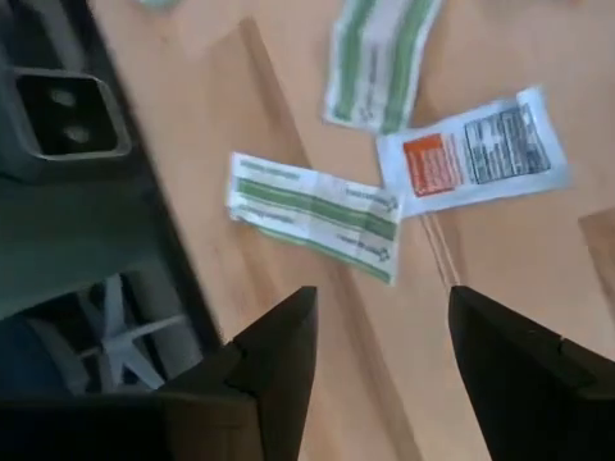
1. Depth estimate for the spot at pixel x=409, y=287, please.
It's roughly 15.9 centimeters from the lens.
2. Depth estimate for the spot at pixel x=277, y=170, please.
It's roughly 18.3 centimeters from the lens.
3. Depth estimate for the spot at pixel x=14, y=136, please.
It's roughly 19.0 centimeters from the lens.
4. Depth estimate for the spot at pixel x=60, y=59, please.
It's roughly 21.9 centimeters from the lens.
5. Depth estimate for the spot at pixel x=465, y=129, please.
It's roughly 13.4 centimeters from the lens.
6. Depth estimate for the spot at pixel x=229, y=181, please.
It's roughly 20.1 centimeters from the lens.
